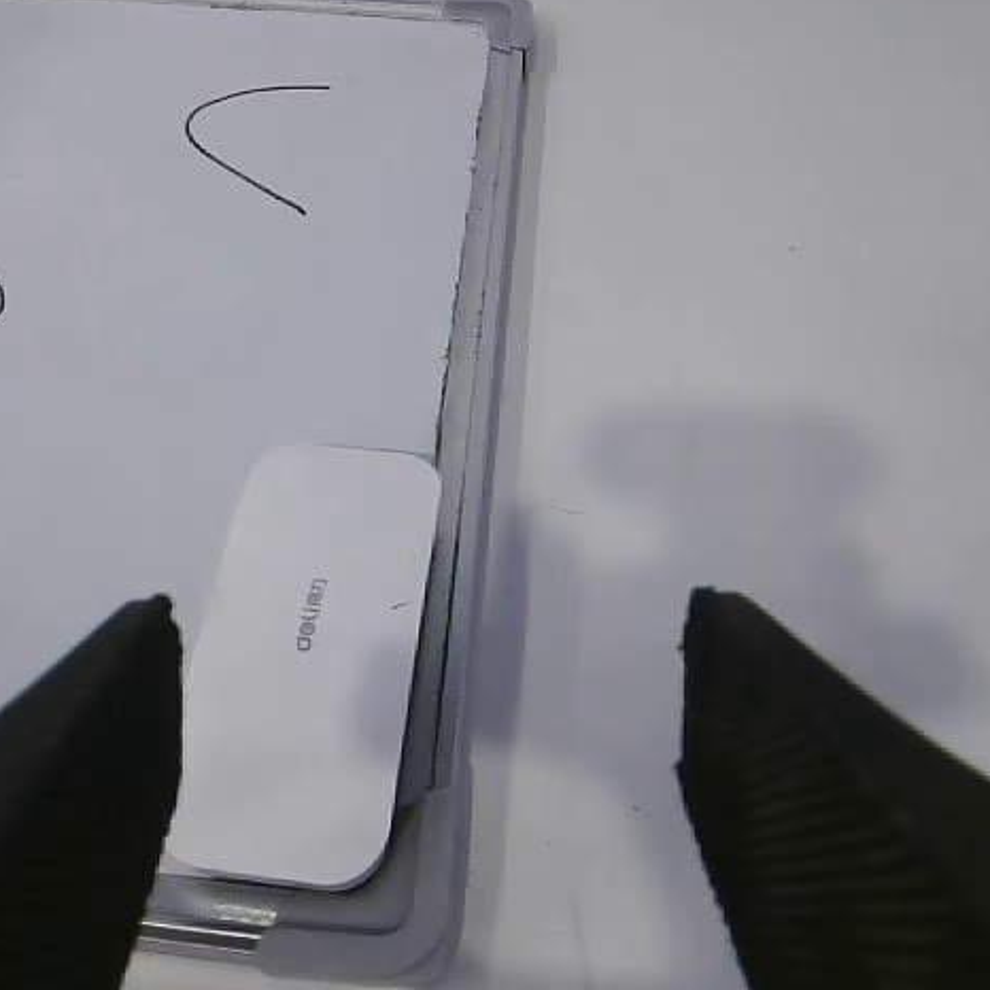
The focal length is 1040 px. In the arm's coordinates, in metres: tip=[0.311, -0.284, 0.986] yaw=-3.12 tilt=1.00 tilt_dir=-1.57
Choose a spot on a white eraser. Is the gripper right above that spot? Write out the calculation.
White eraser: at (309, 655)
Where the gripper would land: (394, 911)
Offset right in the image: about -0.024 m
Offset up in the image: about 0.062 m
Image right, in the arm's axes = (cos(yaw), sin(yaw)) = (cos(-3.12), sin(-3.12)) = (-1.000, -0.022)
Image up, in the arm's axes = (-sin(yaw), cos(yaw)) = (0.022, -1.000)
Move = offset right * image right + offset up * image up = -0.024 * (-1.000, -0.022) + 0.062 * (0.022, -1.000) = (0.025, -0.061) m
New position = tip + move = (0.311, -0.284) + (0.025, -0.061) = (0.336, -0.345) m
Distance to move = sqrt(0.025^2 + (-0.061)^2) = 0.066 m
Lined up (within 0.02 m)? 0.066 >= 0.02, so no
